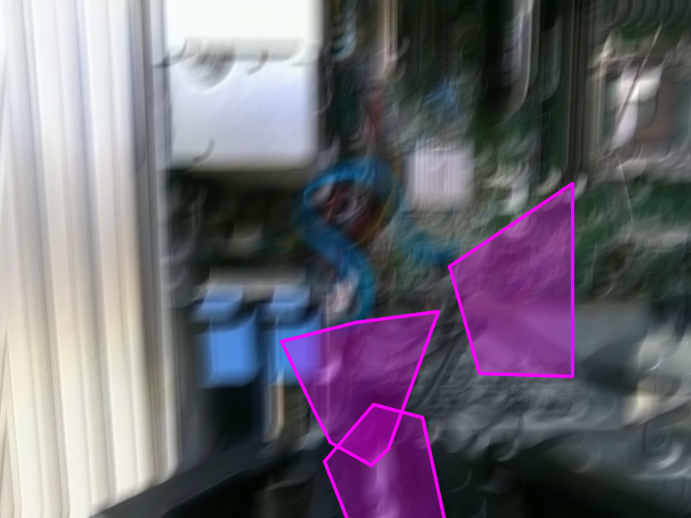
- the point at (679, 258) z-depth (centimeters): 35.3
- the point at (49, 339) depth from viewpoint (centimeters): 35.5
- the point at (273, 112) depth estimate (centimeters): 19.1
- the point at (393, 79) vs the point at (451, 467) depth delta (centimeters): 23.7
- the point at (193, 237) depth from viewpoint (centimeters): 21.9
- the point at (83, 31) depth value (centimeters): 34.2
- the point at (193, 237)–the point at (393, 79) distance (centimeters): 19.7
